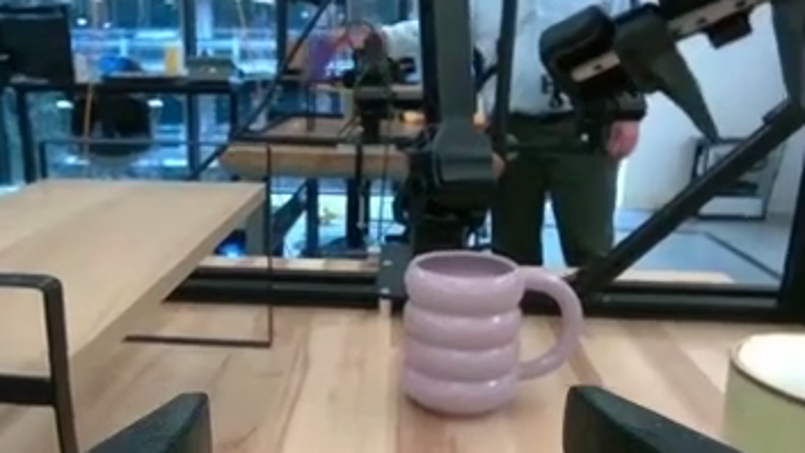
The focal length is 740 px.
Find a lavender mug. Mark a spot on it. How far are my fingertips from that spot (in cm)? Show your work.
Where the fingertips would meet: at (385, 423), depth ≈ 11.0 cm
Lavender mug: at (479, 332), depth ≈ 52.2 cm
Forward = object depth − fingertip depth = 52.2 − 11.0 = 41.2 cm
Right of the fingertips ≈ 10.4 cm
Down from the fingertips ≈ 0.8 cm
Straight-line distance = √(forward² + right² + down²) = √(41.2² + 10.4² + 0.8²) = 42.5 cm
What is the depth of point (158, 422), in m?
0.093
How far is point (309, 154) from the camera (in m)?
2.214
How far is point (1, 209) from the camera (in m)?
0.520
